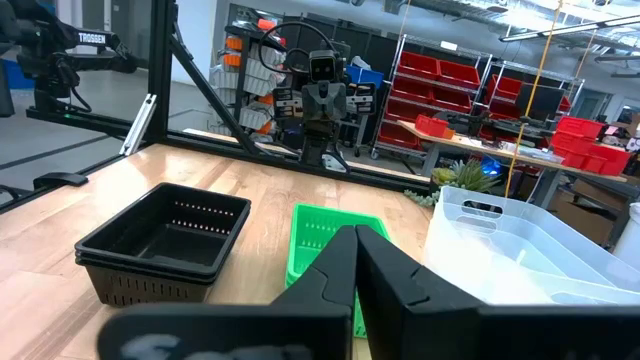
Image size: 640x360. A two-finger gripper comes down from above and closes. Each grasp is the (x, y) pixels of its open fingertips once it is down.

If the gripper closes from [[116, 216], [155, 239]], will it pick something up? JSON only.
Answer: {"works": true}

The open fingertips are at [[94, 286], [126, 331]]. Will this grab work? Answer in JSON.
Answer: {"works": false, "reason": "finger_hits_object"}

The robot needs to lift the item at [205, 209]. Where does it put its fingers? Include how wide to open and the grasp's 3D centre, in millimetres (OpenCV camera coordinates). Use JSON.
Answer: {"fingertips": [[210, 250], [246, 279]], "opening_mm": 58, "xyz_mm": [-95, 82, 324]}

